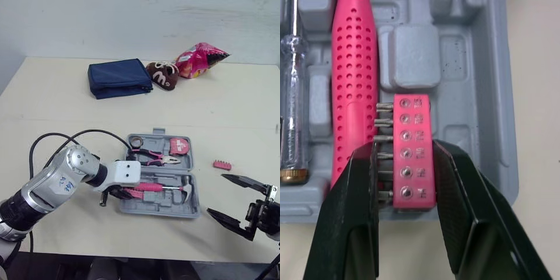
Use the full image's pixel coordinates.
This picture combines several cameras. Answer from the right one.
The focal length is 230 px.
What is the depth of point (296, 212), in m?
0.092
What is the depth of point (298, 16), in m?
0.106
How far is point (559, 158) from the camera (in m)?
0.116
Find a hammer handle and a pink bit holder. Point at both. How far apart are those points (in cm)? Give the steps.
Hammer handle: pixel (353, 88), depth ≈ 9.9 cm
Pink bit holder: pixel (412, 152), depth ≈ 9.2 cm
Gap in the image plane ≈ 3.7 cm
Depth gap = 9.9 - 9.2 = 0.7 cm
Distance = sqrt(gap in the image plane^2 + depth gap^2) = sqrt(3.7^2 + 0.7^2) = 3.8 cm
